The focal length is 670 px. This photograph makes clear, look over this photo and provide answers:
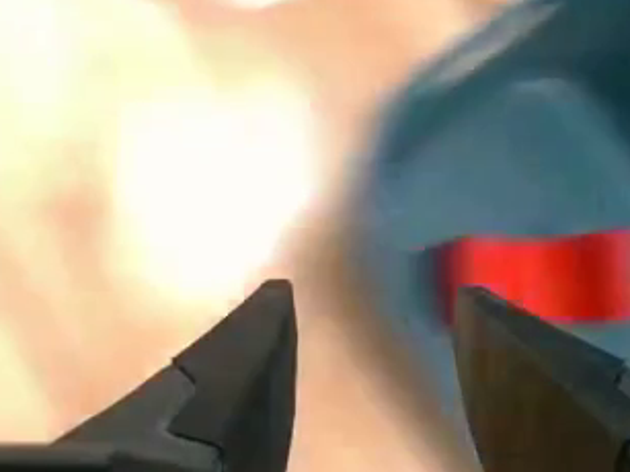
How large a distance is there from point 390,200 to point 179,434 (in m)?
0.183

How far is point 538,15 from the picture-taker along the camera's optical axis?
0.621ft

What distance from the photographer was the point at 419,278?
23.4 cm

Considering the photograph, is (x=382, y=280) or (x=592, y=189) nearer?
(x=382, y=280)

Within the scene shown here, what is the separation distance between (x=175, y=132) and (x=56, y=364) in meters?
0.084

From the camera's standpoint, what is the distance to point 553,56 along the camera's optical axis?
0.243m

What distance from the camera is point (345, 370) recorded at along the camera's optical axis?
0.750 ft

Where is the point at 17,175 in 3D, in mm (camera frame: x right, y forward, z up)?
(-97, 219, 20)

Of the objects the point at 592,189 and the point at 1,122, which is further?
the point at 592,189

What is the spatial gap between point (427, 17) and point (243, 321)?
0.198 meters

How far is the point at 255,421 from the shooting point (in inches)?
2.88

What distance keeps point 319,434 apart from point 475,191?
101mm

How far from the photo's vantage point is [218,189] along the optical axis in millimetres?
231

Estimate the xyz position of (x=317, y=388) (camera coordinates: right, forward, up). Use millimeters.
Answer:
(1, 226, -50)

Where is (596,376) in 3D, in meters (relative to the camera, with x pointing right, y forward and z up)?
(0.031, 0.074, -0.015)

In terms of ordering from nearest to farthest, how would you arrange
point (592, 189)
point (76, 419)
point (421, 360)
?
1. point (76, 419)
2. point (421, 360)
3. point (592, 189)

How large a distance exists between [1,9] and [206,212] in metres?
0.099

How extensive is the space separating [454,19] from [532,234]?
0.088 meters

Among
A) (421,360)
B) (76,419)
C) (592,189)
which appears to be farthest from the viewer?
(592,189)

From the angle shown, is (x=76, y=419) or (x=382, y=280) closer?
(x=76, y=419)

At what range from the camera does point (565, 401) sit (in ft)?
0.231

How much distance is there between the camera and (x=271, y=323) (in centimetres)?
8.9

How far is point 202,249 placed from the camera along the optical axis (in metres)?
0.227
